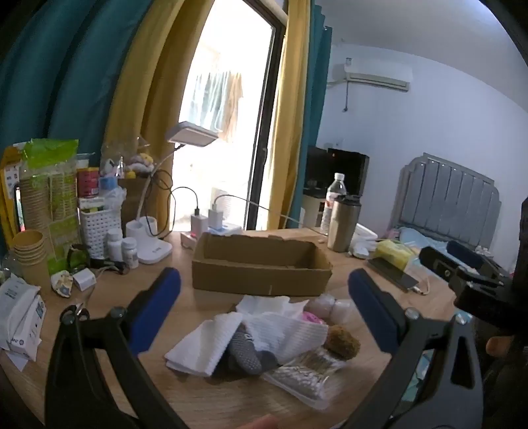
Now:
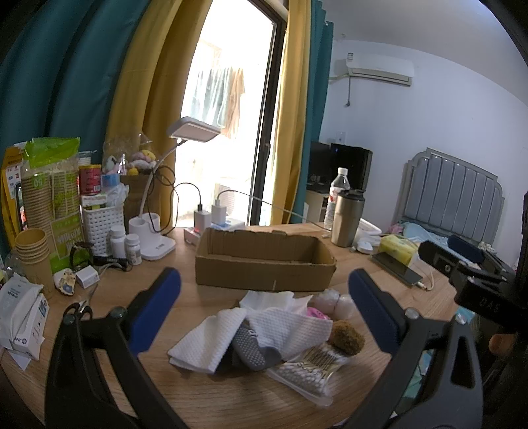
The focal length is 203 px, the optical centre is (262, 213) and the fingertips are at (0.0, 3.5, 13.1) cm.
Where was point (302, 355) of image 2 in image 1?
[298, 359]
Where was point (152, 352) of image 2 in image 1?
[152, 353]
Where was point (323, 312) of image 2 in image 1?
[319, 316]
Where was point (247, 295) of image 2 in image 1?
[243, 299]
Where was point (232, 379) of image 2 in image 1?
[229, 383]
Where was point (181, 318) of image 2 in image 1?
[178, 321]
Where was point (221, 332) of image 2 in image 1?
[217, 336]
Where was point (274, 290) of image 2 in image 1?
[270, 294]
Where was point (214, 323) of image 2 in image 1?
[210, 327]
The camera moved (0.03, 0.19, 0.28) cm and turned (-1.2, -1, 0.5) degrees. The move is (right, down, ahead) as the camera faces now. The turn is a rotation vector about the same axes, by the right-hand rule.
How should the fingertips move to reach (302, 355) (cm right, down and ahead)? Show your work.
Same point in image 1: (298, 359)
Lens distortion: too large to triangulate
Depth: about 20.4 cm
Right of the camera: about 5.0 cm
Down from the camera: about 17.7 cm
From the fingertips = (right, down, depth) - fingertips = (5.0, 17.7, 20.4) - (0.0, 3.5, 13.1) = (5.0, 14.2, 7.3) cm
Between the fingers? no
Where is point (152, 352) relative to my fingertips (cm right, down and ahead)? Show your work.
Same point in image 1: (152, 353)
Lens distortion: too large to triangulate
Depth: about 19.0 cm
Right of the camera: about -14.4 cm
Down from the camera: about 18.4 cm
From the fingertips = (right, down, depth) - fingertips = (-14.4, 18.4, 19.0) - (0.0, 3.5, 13.1) = (-14.4, 14.9, 5.9) cm
Between the fingers? no
